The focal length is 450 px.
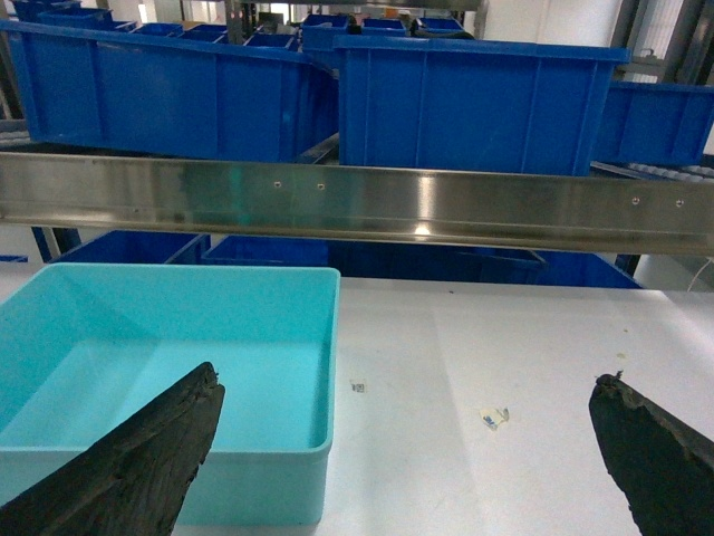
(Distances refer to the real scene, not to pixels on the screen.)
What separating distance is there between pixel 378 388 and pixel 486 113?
356 millimetres

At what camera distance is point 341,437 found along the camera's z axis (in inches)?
16.21

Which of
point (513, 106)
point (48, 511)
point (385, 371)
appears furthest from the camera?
point (513, 106)

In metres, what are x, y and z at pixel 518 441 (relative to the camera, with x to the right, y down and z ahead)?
(0.145, 0.155, 0.419)

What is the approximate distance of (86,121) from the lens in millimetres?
714

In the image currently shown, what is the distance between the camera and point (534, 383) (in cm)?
48.9

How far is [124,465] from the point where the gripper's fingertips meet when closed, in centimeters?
5.7

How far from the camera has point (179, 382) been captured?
0.296 feet

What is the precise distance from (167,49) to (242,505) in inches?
24.81

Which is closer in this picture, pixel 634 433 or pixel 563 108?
pixel 634 433

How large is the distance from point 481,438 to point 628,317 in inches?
13.42

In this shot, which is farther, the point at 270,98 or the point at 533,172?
the point at 270,98

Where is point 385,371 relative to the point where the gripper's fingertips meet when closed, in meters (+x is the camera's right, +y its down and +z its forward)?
(0.014, 0.080, 0.390)

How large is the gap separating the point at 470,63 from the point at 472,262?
20.09 inches

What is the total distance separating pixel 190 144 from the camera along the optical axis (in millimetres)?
711

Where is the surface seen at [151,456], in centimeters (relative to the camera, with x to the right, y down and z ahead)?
(-3.5, 2.9, 7.3)

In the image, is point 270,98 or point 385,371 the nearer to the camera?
point 385,371

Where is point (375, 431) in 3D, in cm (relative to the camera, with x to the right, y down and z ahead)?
(1.0, 14.5, 42.1)

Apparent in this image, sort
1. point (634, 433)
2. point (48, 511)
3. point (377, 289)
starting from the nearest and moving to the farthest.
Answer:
point (48, 511)
point (634, 433)
point (377, 289)

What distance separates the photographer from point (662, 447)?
0.079 metres

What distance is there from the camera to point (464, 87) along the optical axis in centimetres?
53.6

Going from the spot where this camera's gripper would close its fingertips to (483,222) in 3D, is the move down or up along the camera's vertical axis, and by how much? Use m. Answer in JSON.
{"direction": "up", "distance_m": 0.097}

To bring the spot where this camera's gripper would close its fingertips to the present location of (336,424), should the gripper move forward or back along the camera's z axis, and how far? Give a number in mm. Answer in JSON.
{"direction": "forward", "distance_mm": 323}

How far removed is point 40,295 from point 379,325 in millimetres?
370

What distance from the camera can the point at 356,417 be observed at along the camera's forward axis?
0.434 m

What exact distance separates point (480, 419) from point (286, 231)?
13.38 inches

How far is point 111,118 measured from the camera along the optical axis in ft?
2.319
